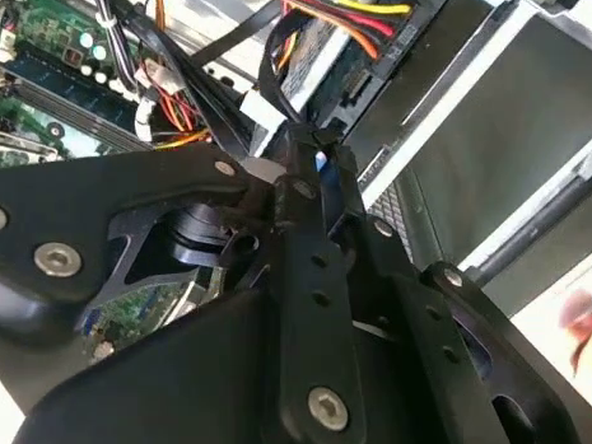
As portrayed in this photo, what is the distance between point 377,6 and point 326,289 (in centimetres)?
9.1

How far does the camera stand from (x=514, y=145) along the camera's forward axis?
219 millimetres

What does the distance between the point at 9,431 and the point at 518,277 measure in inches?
6.13

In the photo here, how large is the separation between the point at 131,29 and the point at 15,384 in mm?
211

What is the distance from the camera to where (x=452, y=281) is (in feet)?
0.390

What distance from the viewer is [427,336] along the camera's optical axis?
3.44 inches

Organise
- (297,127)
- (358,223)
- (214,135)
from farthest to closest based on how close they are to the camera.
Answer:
(214,135) → (297,127) → (358,223)

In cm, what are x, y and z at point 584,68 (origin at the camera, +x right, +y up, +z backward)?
(10.7, 5.7, -18.6)

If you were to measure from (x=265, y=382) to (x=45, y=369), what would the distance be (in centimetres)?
2.9

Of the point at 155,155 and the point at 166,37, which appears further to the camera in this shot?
the point at 166,37

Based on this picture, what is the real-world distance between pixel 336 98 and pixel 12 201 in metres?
0.111

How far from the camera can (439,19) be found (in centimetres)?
14.4

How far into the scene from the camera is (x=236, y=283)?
0.348 feet

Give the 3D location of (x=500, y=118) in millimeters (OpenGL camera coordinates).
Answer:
(96, 49, -238)

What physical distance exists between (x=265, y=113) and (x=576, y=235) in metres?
0.105

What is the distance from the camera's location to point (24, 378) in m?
0.063

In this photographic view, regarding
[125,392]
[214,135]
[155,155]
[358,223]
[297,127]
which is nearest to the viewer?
[125,392]

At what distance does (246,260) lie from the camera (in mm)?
108

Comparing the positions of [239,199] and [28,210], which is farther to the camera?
[239,199]

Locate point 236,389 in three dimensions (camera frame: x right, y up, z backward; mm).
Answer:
(-8, -22, -68)

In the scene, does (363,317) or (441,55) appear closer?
(363,317)

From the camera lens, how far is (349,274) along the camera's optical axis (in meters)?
0.118

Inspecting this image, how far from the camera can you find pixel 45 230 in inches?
2.82
